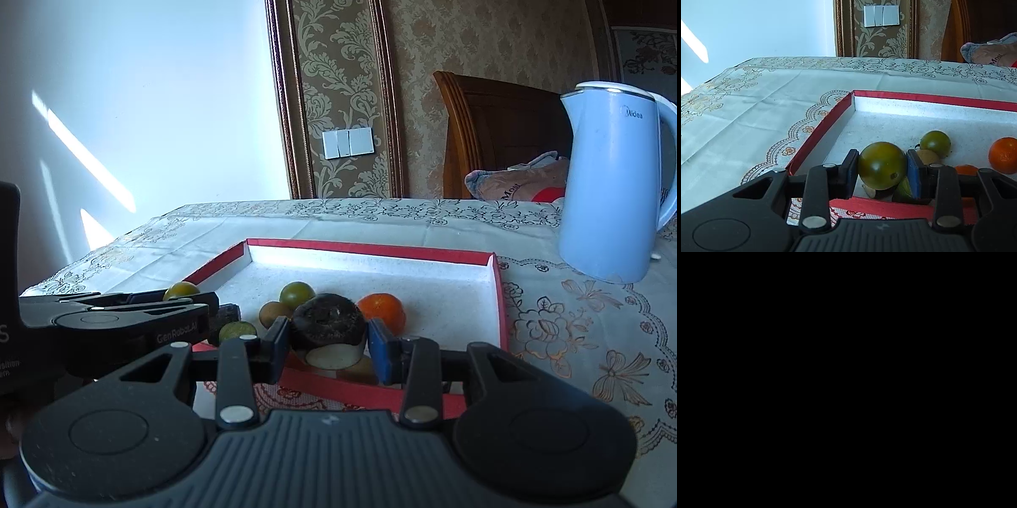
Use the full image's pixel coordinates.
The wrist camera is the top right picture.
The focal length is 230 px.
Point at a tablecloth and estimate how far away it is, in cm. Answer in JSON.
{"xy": [732, 104], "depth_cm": 38.0}
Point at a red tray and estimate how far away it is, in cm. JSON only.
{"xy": [948, 99], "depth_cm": 32.6}
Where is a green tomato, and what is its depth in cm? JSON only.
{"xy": [883, 165], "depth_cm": 13.7}
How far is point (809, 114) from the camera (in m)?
0.352
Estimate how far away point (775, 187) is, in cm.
8.0
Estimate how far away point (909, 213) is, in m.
0.164
